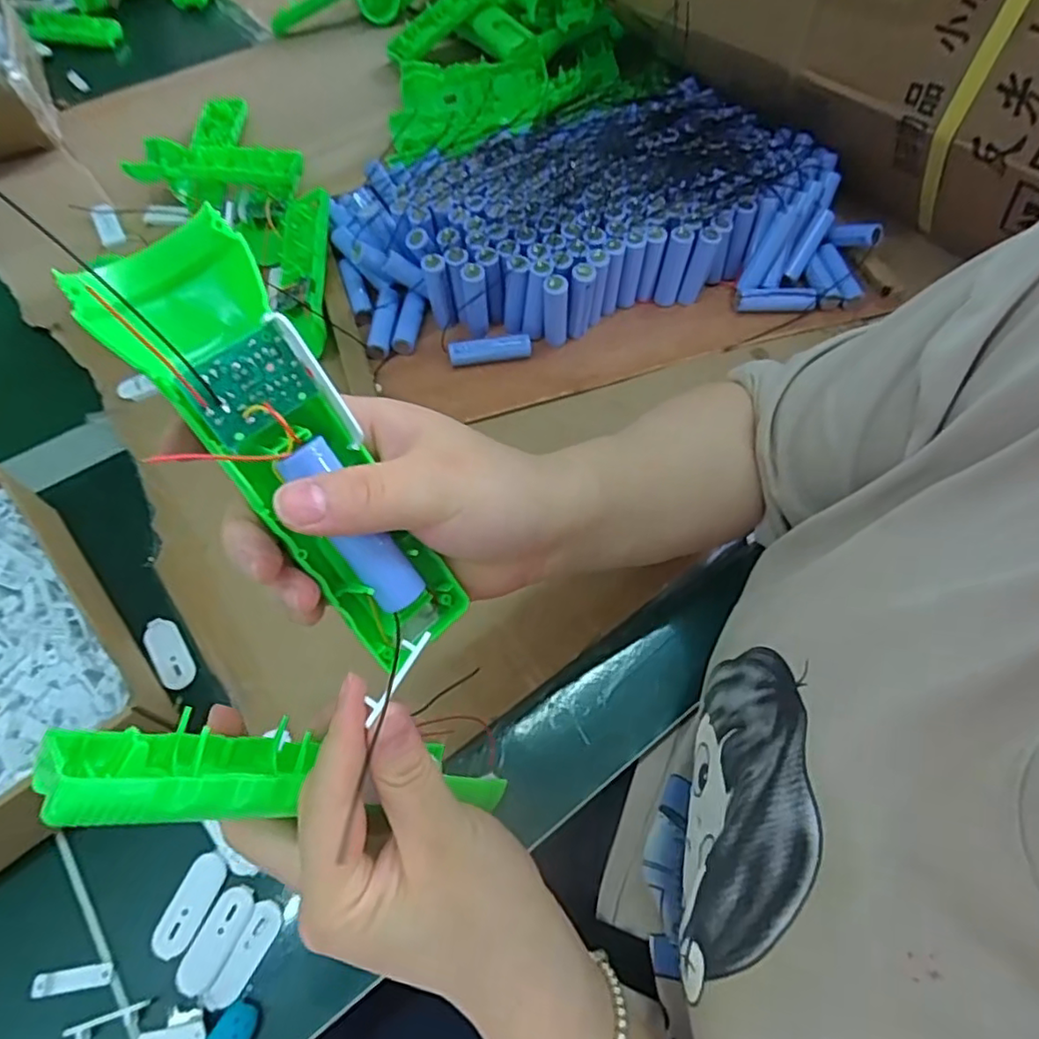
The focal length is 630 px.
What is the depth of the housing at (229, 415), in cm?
21.6
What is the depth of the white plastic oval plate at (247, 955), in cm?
32.7
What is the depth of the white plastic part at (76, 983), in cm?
31.6
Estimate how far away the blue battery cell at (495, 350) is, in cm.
50.3
